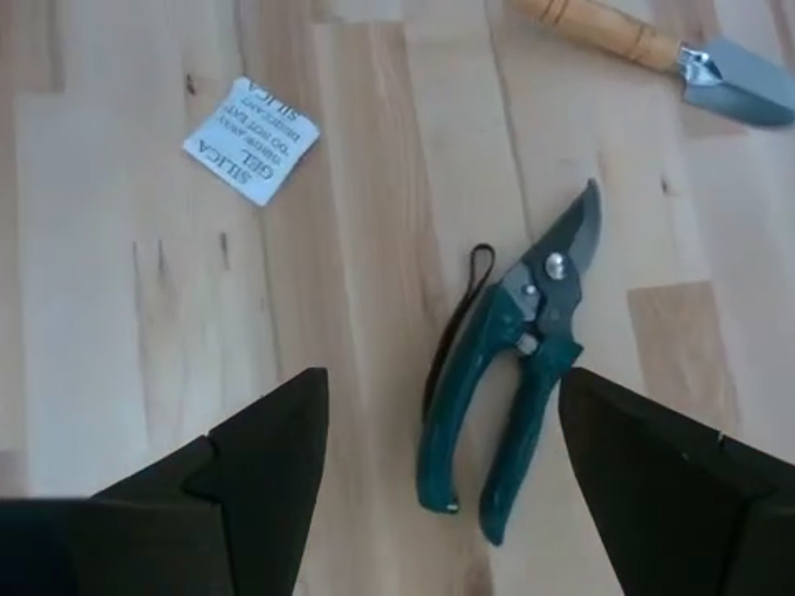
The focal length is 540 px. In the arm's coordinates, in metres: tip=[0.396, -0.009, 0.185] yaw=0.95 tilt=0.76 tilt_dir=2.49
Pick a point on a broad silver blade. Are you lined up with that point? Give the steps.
Broad silver blade: at (744, 88)
Spot straight below the gripper: (415, 468)
Error right in the picture ≈ 0.184 m
Error up in the picture ≈ 0.200 m
Picture right, in the arm's axes = (cos(yaw), sin(yaw)) = (cos(0.95), sin(0.95)) = (0.582, 0.813)
Picture up, in the arm's axes = (-sin(yaw), cos(yaw)) = (-0.813, 0.582)
Move = error right · picture right + error up · picture up = 0.184 · (0.582, 0.813) + 0.200 · (-0.813, 0.582) = (-0.056, 0.266) m
Goal = tip + move = (0.396, -0.009) + (-0.056, 0.266) = (0.340, 0.257) m
Distance to move = √((-0.056)² + 0.266²) = 0.272 m
Lined up (within 0.02 m)? 0.272 ≥ 0.02, so no
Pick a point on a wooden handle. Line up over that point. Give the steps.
Wooden handle: at (633, 43)
Spot straight below the gripper: (415, 468)
Error right in the picture ≈ 0.115 m
Error up in the picture ≈ 0.212 m
Picture right, in the arm's axes = (cos(yaw), sin(yaw)) = (cos(0.95), sin(0.95)) = (0.582, 0.813)
Picture up, in the arm's axes = (-sin(yaw), cos(yaw)) = (-0.813, 0.582)
Move = error right · picture right + error up · picture up = 0.115 · (0.582, 0.813) + 0.212 · (-0.813, 0.582) = (-0.105, 0.217) m
Goal = tip + move = (0.396, -0.009) + (-0.105, 0.217) = (0.291, 0.208) m
Distance to move = √((-0.105)² + 0.217²) = 0.241 m
Already lined up (within 0.02 m)? 0.241 ≥ 0.02, so no
